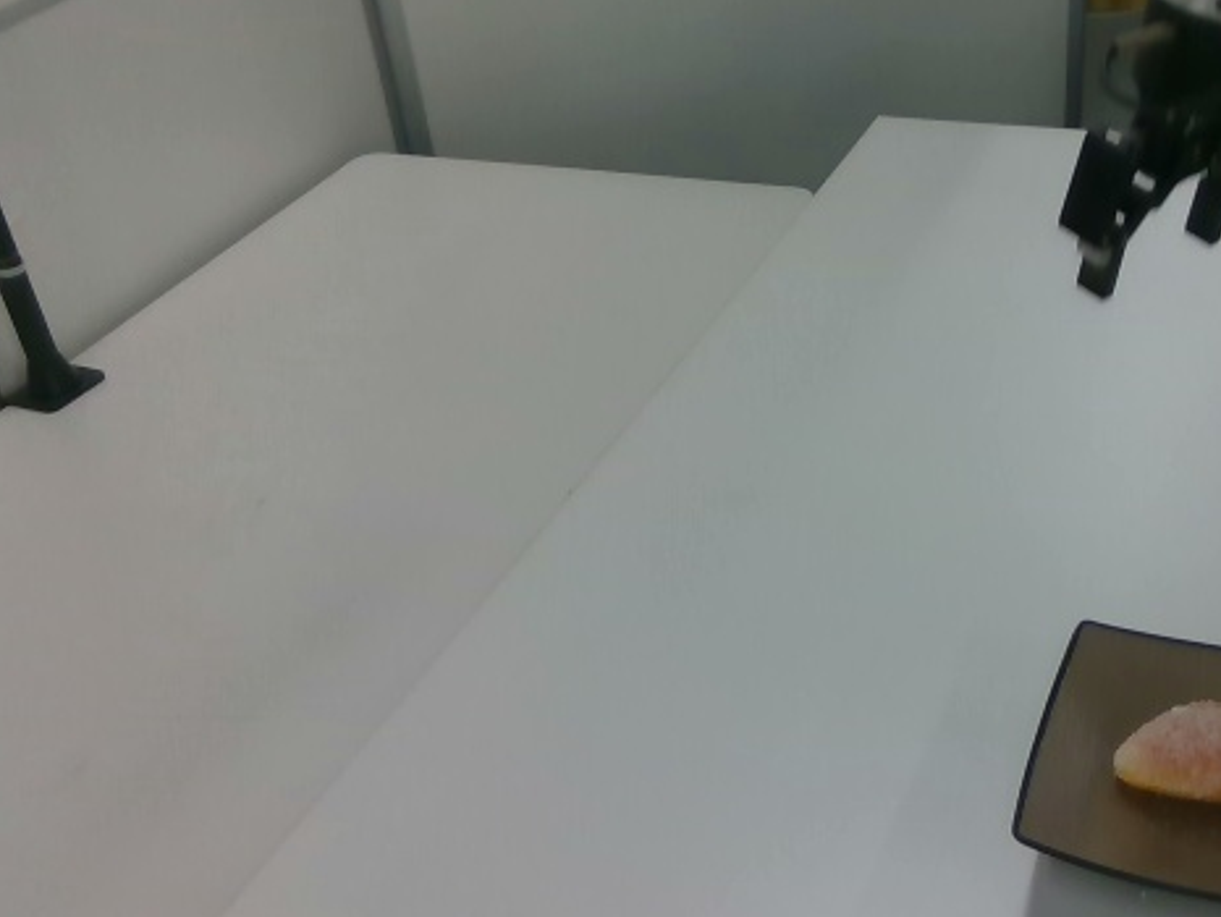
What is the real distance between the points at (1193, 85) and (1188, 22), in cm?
3.3
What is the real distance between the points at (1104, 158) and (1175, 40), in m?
0.065
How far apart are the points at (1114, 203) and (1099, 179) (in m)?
0.015
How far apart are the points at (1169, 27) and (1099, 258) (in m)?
0.127
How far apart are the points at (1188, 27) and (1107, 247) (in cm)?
12.4
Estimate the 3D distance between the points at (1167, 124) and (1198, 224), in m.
0.125
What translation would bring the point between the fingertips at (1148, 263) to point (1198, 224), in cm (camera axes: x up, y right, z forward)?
2.6, 3.3, 1.6
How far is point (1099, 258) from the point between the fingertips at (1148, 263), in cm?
6.3
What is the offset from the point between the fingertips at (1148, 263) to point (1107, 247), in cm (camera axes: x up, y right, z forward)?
-0.1, -3.5, -5.6
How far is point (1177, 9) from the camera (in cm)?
80.2
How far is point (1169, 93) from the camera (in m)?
0.807
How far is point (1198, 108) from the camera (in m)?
0.805
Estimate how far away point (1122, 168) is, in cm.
81.3
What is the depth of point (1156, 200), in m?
0.845
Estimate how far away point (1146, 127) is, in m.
0.828
